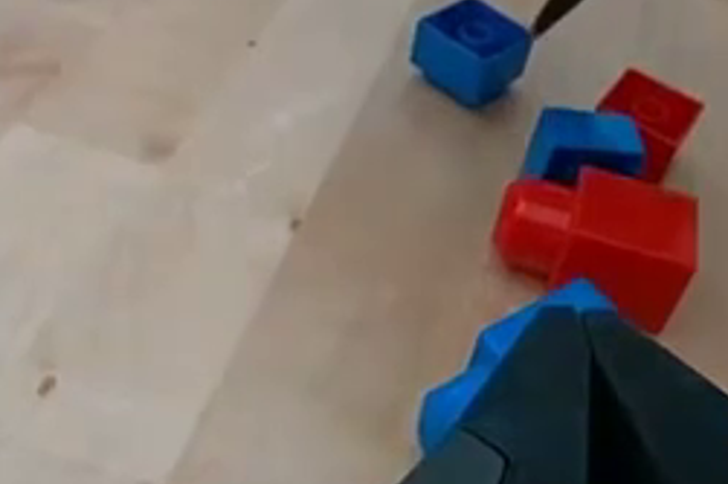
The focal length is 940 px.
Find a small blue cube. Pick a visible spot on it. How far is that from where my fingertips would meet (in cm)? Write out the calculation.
Where the fingertips would meet: pixel (573, 365), depth ≈ 11.0 cm
Small blue cube: pixel (471, 47), depth ≈ 33.2 cm
Ahead = object depth - fingertip depth = 33.2 - 11.0 = 22.2 cm
Right of the fingertips ≈ -1.5 cm
Down from the fingertips ≈ -7.3 cm
Straight-line distance = √(ahead² + right² + down²) = √(22.2² + (-1.5)² + (-7.3)²) = 23.4 cm
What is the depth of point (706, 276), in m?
0.311
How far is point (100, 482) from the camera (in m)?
0.212
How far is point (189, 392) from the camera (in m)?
0.234
